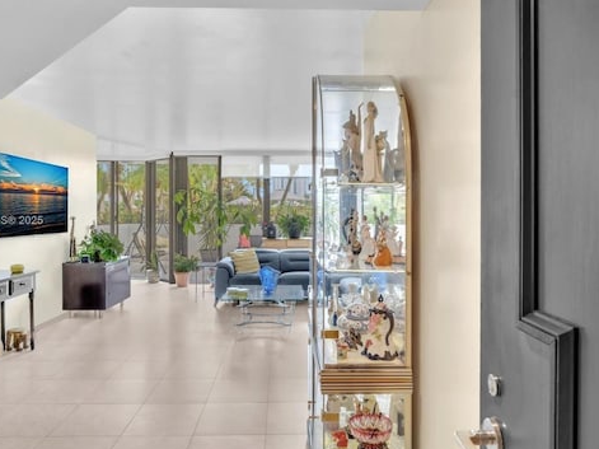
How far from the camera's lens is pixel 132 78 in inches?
166

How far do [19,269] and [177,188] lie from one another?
5017 mm

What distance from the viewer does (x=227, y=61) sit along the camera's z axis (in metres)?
3.83

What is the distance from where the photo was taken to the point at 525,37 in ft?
2.62

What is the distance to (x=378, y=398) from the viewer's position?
93.5 inches

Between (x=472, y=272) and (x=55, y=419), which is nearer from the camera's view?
(x=472, y=272)

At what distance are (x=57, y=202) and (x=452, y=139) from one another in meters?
5.61

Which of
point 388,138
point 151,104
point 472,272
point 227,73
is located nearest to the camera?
point 472,272

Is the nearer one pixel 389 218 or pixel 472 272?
pixel 472 272

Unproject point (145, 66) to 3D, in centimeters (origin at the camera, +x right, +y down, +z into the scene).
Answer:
(-116, -119, 389)

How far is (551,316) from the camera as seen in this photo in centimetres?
74

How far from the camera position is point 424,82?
203cm

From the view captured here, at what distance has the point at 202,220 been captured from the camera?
382 inches

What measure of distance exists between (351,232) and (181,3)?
117 centimetres

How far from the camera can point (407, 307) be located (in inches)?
84.8

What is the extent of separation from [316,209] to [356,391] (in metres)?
0.82

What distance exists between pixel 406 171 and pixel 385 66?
84cm

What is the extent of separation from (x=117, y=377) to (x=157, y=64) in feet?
8.29

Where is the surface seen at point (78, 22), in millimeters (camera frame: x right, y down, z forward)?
(-936, -855, 2169)

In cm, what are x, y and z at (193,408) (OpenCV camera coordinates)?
(-73, 128, 359)

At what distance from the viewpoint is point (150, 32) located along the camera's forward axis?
10.3ft

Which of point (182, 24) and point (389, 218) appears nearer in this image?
point (389, 218)

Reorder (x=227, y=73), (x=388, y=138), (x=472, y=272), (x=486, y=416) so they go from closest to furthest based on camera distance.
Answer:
(x=486, y=416) < (x=472, y=272) < (x=388, y=138) < (x=227, y=73)
